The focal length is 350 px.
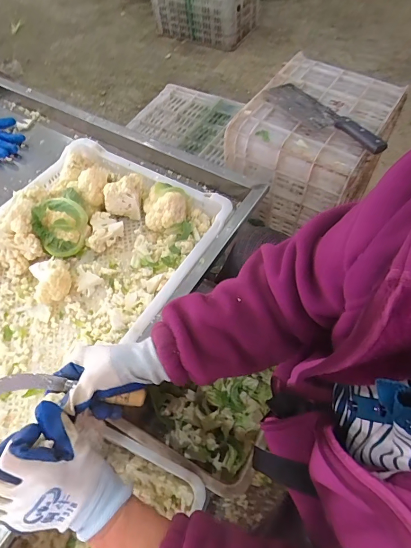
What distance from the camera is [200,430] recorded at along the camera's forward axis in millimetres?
775

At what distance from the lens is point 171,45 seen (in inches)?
71.30

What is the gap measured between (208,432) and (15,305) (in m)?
0.482

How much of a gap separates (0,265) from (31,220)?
4.81 inches

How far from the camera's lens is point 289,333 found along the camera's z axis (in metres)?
0.414

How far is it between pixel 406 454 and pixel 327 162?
20.56 inches

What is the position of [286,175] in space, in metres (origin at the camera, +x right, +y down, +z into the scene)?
(0.164, -0.199, 0.706)

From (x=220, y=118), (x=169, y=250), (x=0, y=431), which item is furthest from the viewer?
(x=220, y=118)

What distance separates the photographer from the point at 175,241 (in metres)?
0.680

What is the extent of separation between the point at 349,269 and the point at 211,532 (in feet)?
0.929

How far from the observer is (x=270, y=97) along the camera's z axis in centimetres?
73.4

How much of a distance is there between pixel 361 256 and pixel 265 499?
2.459 feet

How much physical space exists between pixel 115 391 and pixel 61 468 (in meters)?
0.087

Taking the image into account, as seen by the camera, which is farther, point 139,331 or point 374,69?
point 374,69

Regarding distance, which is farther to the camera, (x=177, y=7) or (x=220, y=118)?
(x=177, y=7)

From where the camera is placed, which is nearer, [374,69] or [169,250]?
[169,250]

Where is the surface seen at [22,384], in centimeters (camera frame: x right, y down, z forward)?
(-20.5, 12.4, 39.2)

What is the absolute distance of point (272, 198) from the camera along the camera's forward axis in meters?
0.778

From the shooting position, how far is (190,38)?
1758 millimetres

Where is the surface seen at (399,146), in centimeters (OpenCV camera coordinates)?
(71.6, -47.0, 128.9)

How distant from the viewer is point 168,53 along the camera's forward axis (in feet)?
5.899

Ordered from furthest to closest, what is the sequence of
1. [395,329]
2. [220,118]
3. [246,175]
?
[220,118]
[246,175]
[395,329]

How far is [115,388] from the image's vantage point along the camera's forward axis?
383 mm
